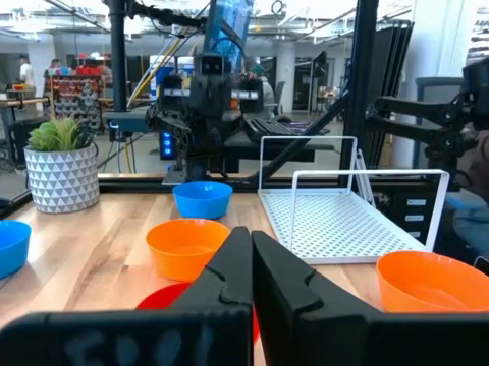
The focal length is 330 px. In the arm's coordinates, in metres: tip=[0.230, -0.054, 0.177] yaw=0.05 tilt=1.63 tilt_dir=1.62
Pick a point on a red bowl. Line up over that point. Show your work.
Red bowl: pixel (161, 299)
Spot straight below the gripper: below the picture
Offset right in the picture ≈ -0.071 m
Offset up in the picture ≈ 0.185 m
Picture right, in the arm's axes = (cos(yaw), sin(yaw)) = (cos(0.05), sin(0.05)) = (0.999, 0.050)
Picture up, in the arm's axes = (-sin(yaw), cos(yaw)) = (-0.050, 0.999)
Move = offset right · picture right + offset up · picture up = -0.071 · (0.999, 0.050) + 0.185 · (-0.050, 0.999) = (-0.080, 0.181) m
Goal = tip + move = (0.230, -0.054) + (-0.080, 0.181) = (0.150, 0.127) m
Length of the move = √((-0.080)² + 0.181²) = 0.198 m
Lined up before moving (within 0.02 m)? 0.198 ≥ 0.02, so no
